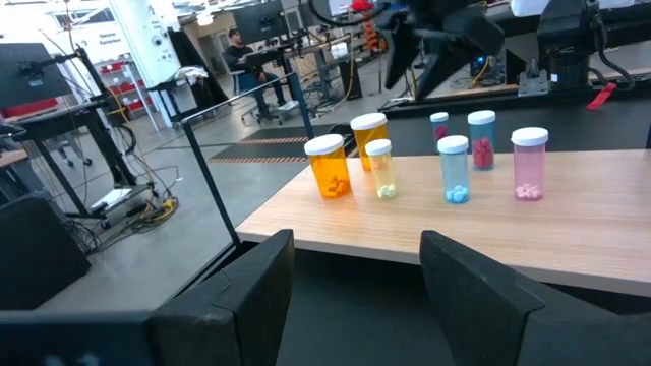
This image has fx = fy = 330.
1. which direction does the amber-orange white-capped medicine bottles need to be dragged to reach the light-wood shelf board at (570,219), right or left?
right
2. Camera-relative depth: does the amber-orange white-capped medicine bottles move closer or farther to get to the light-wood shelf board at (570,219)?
closer
